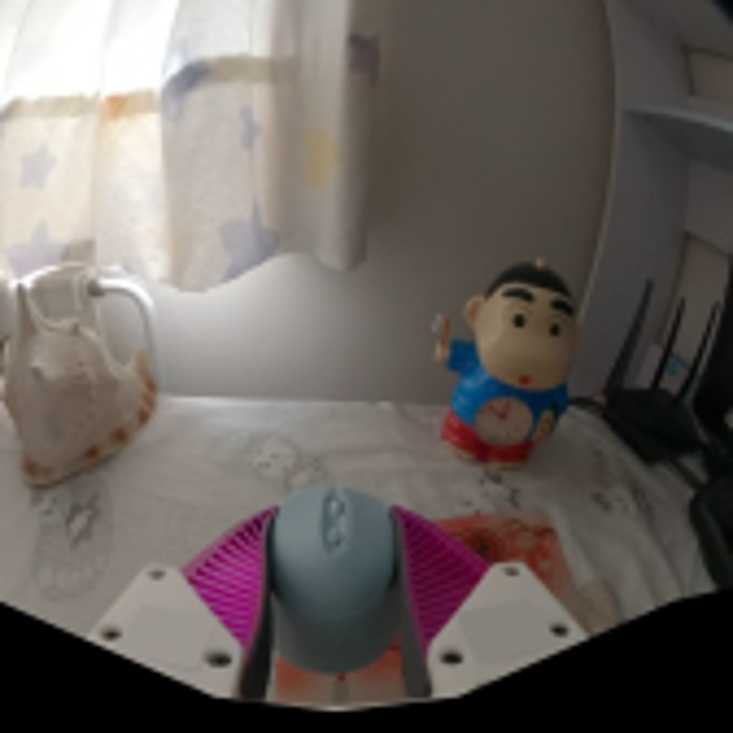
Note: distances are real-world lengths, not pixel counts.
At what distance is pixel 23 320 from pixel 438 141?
0.60 metres

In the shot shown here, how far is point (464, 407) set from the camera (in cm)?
39.4

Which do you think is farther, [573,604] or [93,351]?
[93,351]

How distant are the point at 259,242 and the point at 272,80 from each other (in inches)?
10.08

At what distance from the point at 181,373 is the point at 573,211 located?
2.635 feet

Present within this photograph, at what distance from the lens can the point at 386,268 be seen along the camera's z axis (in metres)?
0.61

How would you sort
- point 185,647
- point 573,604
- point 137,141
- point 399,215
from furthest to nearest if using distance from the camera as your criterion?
point 399,215
point 137,141
point 573,604
point 185,647

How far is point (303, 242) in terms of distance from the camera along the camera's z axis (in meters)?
0.56

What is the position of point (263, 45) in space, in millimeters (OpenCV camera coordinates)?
(-138, -474, 393)

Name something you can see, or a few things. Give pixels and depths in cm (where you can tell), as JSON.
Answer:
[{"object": "grey-blue computer mouse", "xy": [329, 591], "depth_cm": 10.6}, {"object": "white patterned tablecloth", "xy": [285, 455], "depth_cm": 38.8}, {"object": "clear glass jar", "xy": [58, 307]}, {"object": "cartoon boy figurine", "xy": [512, 368], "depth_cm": 33.2}]

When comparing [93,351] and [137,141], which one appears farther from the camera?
[137,141]

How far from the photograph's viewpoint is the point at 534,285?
1.058 ft

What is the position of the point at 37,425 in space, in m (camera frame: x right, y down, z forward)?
(-0.311, 0.057, 0.256)

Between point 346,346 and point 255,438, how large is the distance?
12.45 inches

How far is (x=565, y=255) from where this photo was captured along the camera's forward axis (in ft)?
2.04

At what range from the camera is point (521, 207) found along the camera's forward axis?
1.879 feet

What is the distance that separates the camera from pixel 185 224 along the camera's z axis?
425 millimetres

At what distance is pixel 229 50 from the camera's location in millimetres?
332
